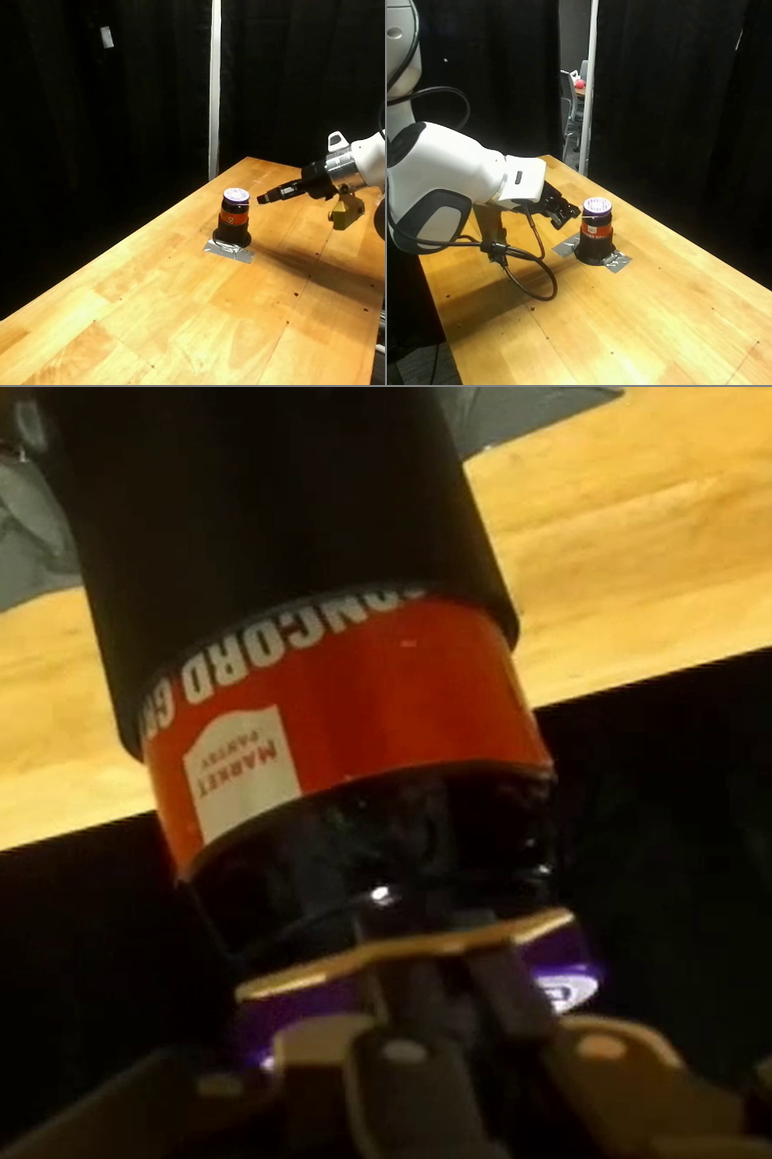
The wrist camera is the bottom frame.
Q: Next, the distance between the black holder @ (276, 464) and the spot at (176, 729). I need it in millimeters. A rough figure will do.
A: 50 mm.
Q: I want to know how far the spot at (572, 1076) is from the spot at (502, 695). I need it in millimeters. A rough figure will do.
A: 112 mm.
Q: Depth of the black holder @ (276, 464) from the viewer in millimeters? A rough figure will do.
A: 229 mm.
Q: Need depth of the spot at (359, 471) from the camera. I need it in millimeters. A rough figure will do.
A: 234 mm.
Q: Given the spot at (572, 1076) and the spot at (176, 729), return the one farther from the camera.
A: The spot at (176, 729).
Q: How far into the scene is the spot at (333, 494), counting from the camera in millimeters? A rough figure will do.
A: 229 mm.
